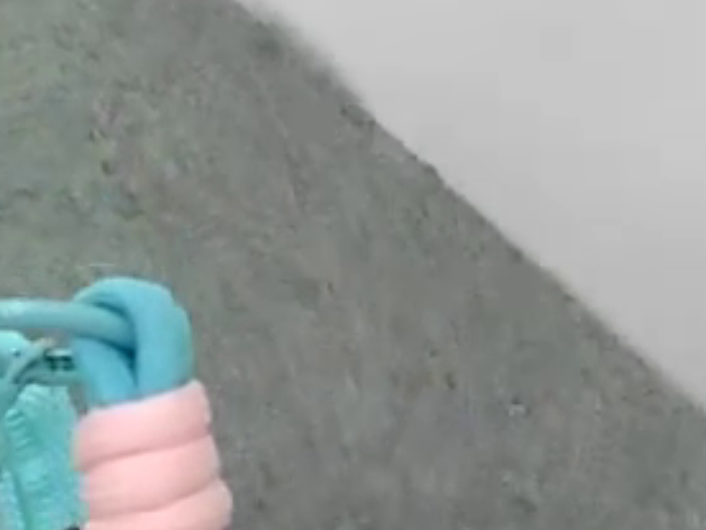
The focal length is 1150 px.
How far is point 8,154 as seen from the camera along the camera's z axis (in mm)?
421

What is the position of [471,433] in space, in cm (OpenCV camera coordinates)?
(4.5, 6.4, 44.1)

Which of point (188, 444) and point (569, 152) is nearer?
point (188, 444)

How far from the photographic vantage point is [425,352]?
450 mm

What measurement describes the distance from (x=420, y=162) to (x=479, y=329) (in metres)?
0.079

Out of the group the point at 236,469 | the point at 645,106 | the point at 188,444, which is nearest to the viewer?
the point at 188,444

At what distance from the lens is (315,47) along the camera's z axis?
0.532 meters

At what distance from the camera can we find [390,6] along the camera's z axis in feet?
1.612

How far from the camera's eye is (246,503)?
389 mm

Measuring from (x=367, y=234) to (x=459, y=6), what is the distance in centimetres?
9.7

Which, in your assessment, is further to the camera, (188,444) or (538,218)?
(538,218)

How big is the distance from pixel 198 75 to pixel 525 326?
0.550 feet

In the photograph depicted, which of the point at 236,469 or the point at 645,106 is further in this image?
the point at 645,106

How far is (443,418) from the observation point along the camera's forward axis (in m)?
0.439

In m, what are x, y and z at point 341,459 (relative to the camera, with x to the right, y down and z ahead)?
(-0.004, 0.070, 0.412)

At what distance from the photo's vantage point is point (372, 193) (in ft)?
1.574

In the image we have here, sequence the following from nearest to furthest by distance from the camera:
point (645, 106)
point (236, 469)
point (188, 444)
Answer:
1. point (188, 444)
2. point (236, 469)
3. point (645, 106)

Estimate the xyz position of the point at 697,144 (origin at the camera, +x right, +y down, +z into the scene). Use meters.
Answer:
(0.136, -0.047, 0.485)

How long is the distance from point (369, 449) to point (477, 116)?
0.165 meters

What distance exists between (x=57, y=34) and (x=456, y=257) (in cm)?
18.3

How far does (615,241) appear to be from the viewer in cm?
51.9

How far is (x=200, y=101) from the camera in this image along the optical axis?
468 millimetres
